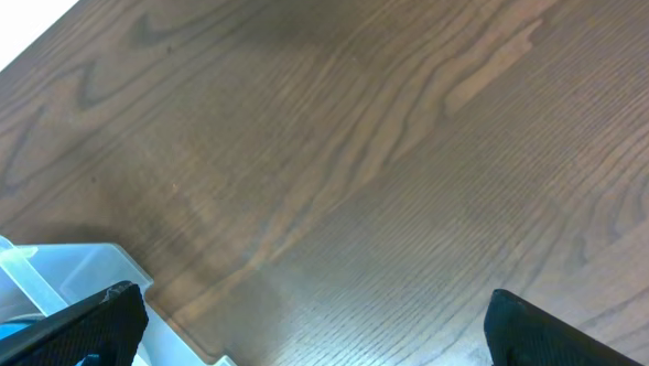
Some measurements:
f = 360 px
How far is the point at (196, 61) from me, looking through this camera, in millimeters?
=> 364
What's the camera depth reading for the point at (80, 284), in millimeters?
=> 286
Give the 3D distance separating the point at (89, 118) and the point at (196, 61). Report lengths in millimeters.
=> 133
Where along the depth axis is the point at (89, 118), counting from the camera, in millimeters?
=> 371
How much distance separates the camera from the point at (515, 279), in millimeters?
=> 330
how far away is the point at (515, 279) from the point at (639, 248)
Report lengths in millimeters.
=> 108
Quick one: depth of the point at (639, 248), in millimeters?
=> 323
What's the z-distance of the point at (612, 213) from the camera, in millimeters?
=> 326
